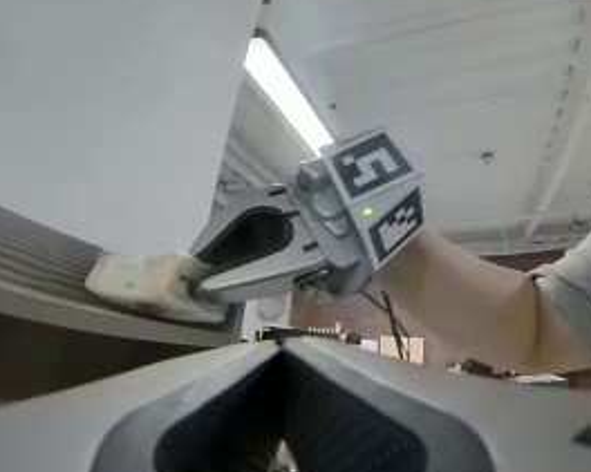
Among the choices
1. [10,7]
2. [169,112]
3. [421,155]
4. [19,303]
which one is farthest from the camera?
[421,155]

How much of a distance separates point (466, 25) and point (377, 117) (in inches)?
40.26

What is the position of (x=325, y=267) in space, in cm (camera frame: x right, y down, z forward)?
(2.2, 2.3, 25.4)

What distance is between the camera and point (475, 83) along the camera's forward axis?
2.043m

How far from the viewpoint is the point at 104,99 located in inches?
11.89

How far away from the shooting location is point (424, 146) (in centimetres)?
285.5

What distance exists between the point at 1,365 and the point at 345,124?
9.029ft

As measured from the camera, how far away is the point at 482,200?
377.0 cm

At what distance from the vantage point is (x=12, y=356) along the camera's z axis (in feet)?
0.726

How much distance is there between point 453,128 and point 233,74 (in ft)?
8.342

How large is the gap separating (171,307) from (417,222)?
0.190 meters

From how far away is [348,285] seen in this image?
26.9 cm

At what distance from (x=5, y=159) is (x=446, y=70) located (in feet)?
7.770

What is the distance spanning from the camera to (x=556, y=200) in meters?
3.461

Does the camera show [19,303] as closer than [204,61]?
Yes

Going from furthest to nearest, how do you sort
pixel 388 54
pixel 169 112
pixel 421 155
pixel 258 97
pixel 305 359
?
pixel 421 155 > pixel 258 97 > pixel 388 54 > pixel 169 112 > pixel 305 359

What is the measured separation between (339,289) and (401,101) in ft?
7.913

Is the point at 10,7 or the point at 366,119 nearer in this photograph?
the point at 10,7

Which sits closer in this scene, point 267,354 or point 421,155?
point 267,354

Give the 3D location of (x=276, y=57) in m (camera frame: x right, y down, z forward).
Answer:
(-0.077, -0.839, 1.438)

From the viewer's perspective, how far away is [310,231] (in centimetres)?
25.3

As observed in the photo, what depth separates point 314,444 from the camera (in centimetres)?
9.4

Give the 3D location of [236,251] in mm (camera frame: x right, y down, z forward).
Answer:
(-51, 14, 290)
